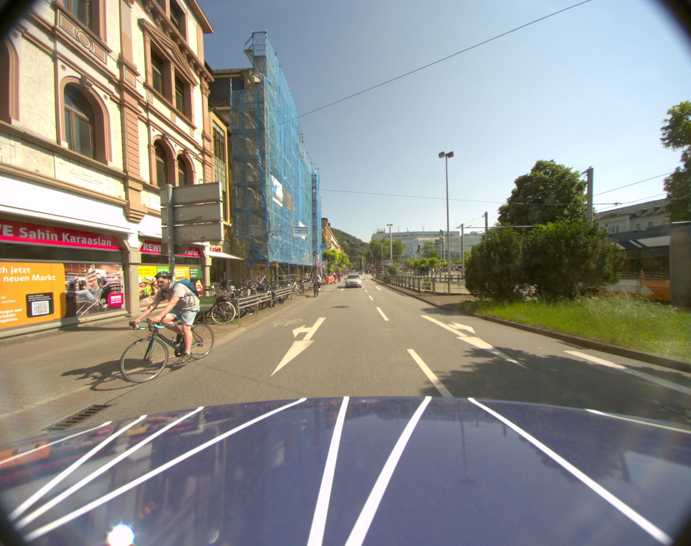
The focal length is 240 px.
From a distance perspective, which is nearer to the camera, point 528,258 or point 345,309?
point 528,258

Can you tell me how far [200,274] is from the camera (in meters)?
13.5

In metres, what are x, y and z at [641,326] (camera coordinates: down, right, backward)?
(1.05, 6.10, -5.02)

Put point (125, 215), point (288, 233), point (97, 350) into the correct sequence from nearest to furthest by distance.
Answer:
point (97, 350)
point (125, 215)
point (288, 233)

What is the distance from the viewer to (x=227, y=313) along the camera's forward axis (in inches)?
358

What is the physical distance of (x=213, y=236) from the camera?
783 centimetres

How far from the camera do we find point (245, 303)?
9.13m

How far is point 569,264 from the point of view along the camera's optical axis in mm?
8217

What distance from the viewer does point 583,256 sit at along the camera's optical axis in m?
8.21

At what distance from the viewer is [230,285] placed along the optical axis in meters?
19.1

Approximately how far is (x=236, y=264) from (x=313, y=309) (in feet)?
35.7

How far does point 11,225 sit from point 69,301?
2.42 m

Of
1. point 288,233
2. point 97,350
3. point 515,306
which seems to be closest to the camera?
point 97,350

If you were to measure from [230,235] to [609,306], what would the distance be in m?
21.0

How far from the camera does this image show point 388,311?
10180 mm

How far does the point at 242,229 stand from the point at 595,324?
19841 mm

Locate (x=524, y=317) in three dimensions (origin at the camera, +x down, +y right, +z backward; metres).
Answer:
(1.20, 5.18, -7.07)

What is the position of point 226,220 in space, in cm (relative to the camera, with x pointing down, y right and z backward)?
(-391, -857, -1727)

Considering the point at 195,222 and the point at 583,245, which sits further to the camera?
the point at 583,245

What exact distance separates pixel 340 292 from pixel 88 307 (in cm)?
1511

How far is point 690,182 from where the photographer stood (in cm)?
2336

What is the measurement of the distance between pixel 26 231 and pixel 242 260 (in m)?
12.2

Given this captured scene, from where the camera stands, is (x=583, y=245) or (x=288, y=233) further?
(x=288, y=233)
